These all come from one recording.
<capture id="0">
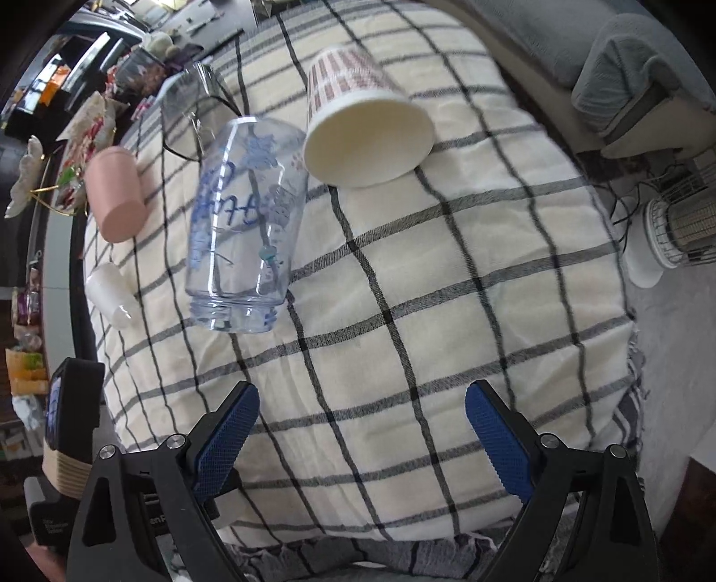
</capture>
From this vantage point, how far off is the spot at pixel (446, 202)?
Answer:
15.8 centimetres
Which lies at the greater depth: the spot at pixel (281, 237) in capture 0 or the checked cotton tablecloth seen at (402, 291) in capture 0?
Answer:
The checked cotton tablecloth seen at (402, 291) in capture 0
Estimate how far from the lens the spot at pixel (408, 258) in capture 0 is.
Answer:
16.5 centimetres
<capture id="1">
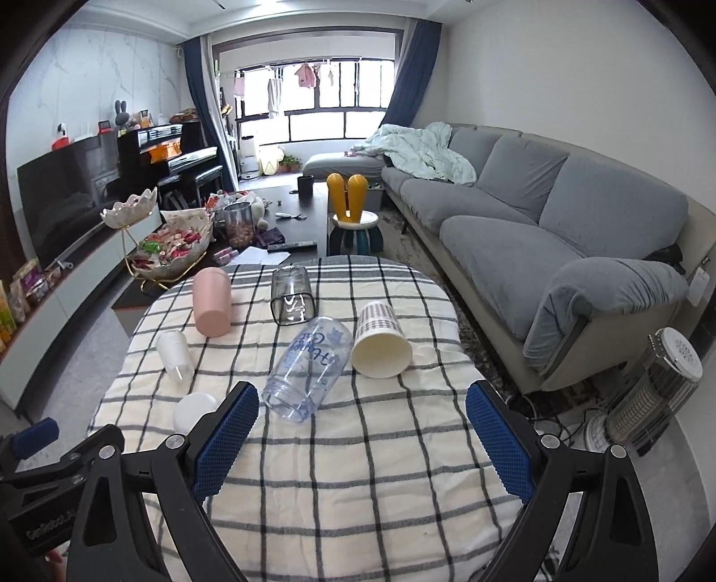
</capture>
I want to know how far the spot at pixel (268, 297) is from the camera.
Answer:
47.9 centimetres
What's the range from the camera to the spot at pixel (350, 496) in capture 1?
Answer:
22.6 centimetres
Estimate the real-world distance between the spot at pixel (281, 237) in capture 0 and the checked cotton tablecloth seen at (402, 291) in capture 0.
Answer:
7.8 centimetres
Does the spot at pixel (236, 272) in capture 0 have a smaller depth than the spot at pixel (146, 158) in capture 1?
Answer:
Yes
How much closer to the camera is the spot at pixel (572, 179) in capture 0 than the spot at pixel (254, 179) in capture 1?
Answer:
372.7 centimetres
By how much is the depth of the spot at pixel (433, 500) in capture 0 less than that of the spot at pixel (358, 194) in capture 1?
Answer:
114.2 centimetres
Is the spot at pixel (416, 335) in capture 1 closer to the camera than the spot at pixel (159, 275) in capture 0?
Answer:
No
